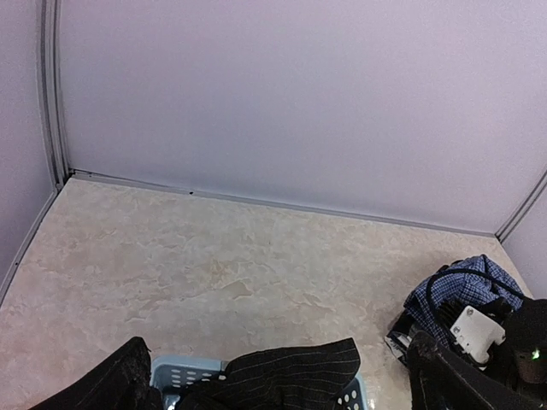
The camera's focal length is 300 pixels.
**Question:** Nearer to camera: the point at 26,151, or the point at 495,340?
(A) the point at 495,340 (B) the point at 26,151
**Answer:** A

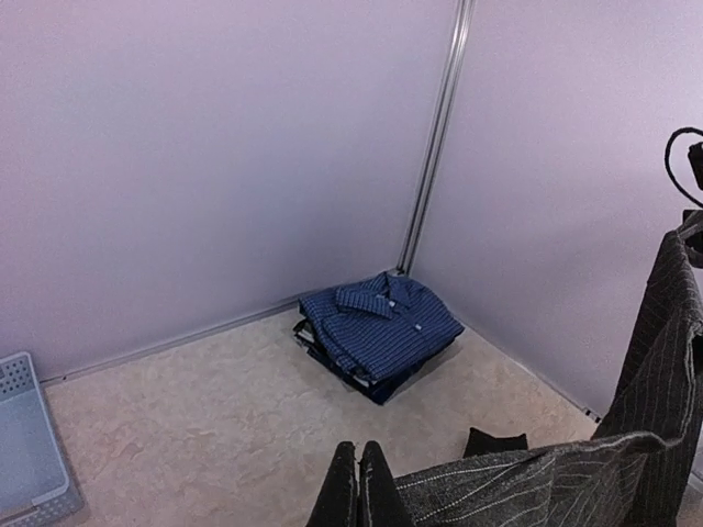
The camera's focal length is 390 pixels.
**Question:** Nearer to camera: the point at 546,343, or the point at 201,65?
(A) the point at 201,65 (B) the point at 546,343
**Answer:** A

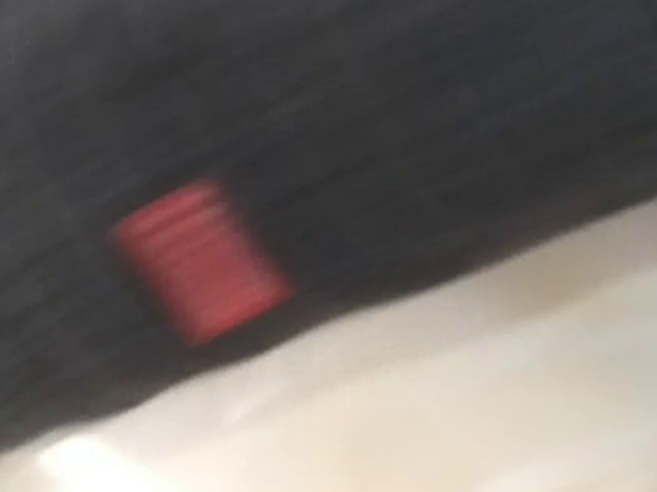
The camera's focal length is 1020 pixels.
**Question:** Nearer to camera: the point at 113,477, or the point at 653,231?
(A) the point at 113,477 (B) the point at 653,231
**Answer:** B

